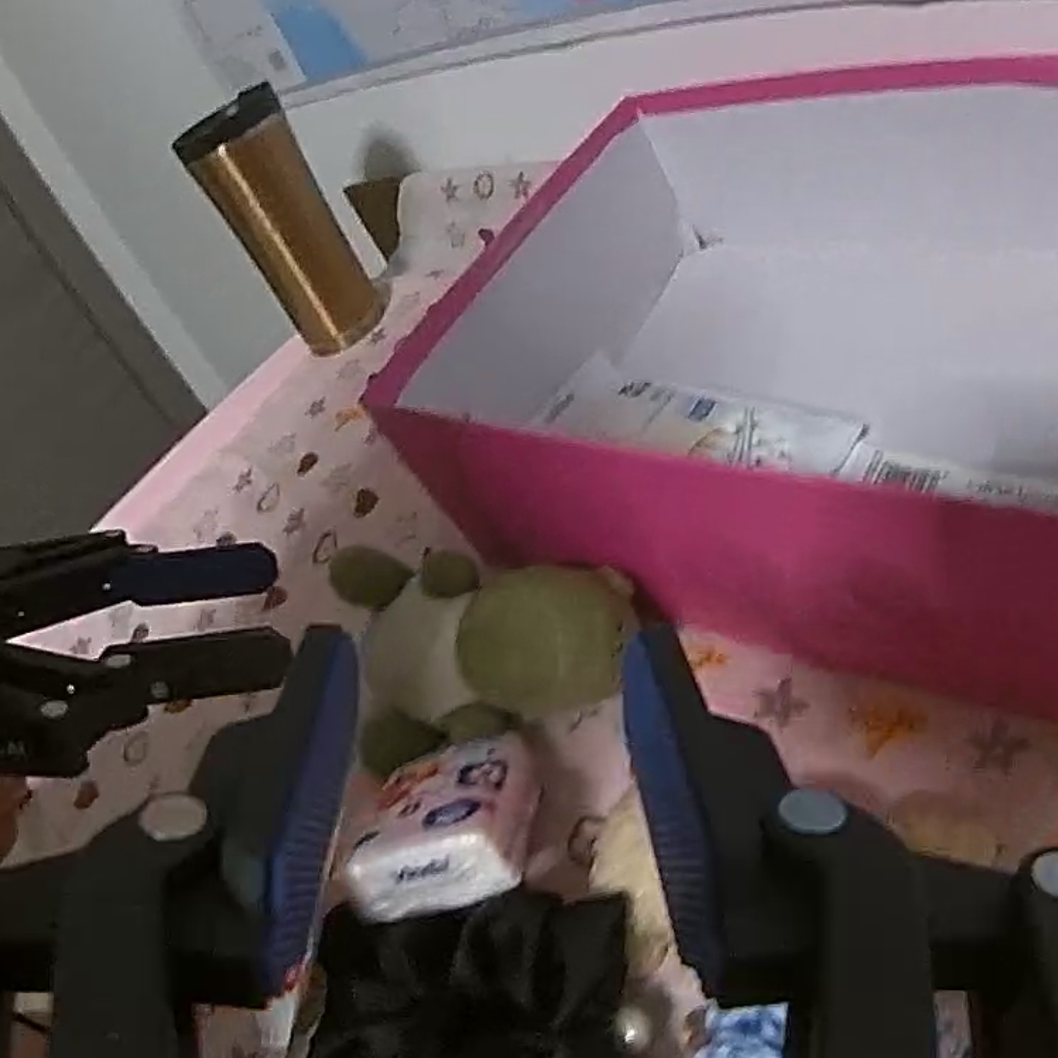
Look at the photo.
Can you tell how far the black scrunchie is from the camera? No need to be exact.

197mm

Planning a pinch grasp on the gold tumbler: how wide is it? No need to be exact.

66mm

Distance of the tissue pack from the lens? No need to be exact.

237mm

